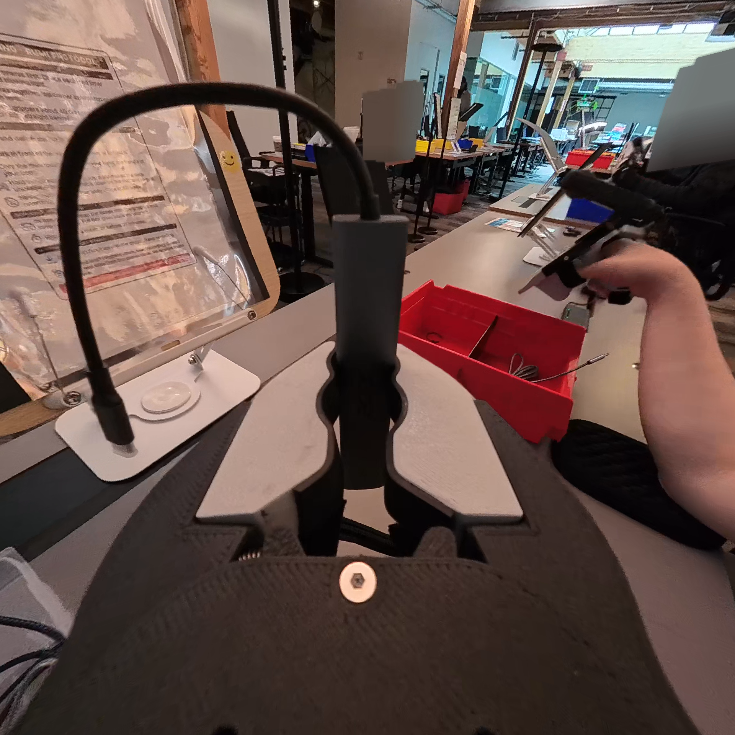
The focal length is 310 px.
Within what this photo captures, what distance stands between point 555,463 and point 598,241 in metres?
0.30

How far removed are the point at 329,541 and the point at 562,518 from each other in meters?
0.29

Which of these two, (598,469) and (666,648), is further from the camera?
(598,469)

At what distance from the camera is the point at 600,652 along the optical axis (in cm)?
4.5

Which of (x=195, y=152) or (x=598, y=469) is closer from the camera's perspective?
(x=195, y=152)

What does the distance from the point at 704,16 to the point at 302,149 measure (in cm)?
597.4

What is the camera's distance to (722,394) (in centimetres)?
33.2

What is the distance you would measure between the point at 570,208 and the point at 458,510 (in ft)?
6.80

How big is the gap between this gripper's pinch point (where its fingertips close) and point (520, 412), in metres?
0.35

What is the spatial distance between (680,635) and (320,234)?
11.779ft

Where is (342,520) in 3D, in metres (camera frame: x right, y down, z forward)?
(-0.027, 0.162, 0.326)

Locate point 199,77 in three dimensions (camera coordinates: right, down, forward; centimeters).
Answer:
(-119.4, -205.7, 218.8)

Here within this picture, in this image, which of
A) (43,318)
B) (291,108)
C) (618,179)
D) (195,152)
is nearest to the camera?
(291,108)

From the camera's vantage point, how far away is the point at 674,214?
1.58m

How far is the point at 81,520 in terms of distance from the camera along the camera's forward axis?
318mm

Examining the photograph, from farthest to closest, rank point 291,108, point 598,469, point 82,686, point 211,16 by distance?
1. point 211,16
2. point 598,469
3. point 291,108
4. point 82,686

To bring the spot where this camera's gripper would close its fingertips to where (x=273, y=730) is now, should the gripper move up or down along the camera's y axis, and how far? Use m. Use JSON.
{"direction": "down", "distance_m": 0.053}

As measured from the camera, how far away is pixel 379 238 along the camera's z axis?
86 mm

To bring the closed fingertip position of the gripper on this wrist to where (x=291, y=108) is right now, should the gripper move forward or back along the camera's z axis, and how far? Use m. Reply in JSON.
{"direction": "back", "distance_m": 0.069}

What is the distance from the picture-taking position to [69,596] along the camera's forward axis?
270 mm

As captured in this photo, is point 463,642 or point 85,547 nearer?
point 463,642

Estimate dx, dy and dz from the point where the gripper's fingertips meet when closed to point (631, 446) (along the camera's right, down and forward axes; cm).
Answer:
(36.5, 11.9, 28.2)

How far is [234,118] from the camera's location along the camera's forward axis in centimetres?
278.5

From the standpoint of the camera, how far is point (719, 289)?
1.54 meters

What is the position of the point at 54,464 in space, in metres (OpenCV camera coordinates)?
(-0.368, 0.114, 0.362)

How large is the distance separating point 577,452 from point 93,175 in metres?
0.61

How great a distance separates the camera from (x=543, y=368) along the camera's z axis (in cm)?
55.8
